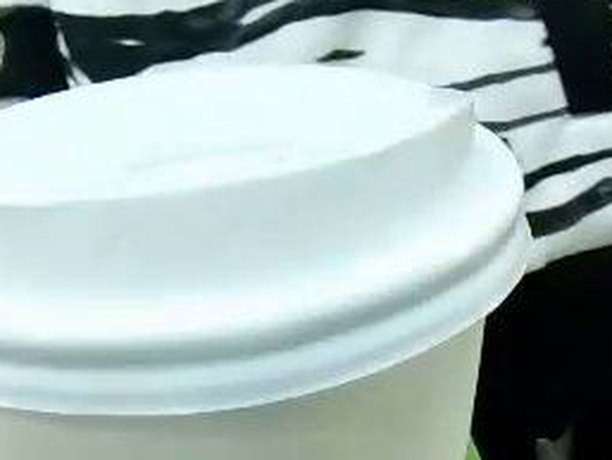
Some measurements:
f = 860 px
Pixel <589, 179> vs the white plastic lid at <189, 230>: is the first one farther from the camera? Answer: Yes.
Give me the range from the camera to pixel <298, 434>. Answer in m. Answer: It's 0.083 meters away.
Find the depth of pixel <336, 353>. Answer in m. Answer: Its depth is about 0.076 meters.
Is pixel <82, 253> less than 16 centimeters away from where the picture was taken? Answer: Yes.
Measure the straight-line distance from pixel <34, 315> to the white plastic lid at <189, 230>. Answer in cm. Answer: About 1.6 centimeters, straight-line.
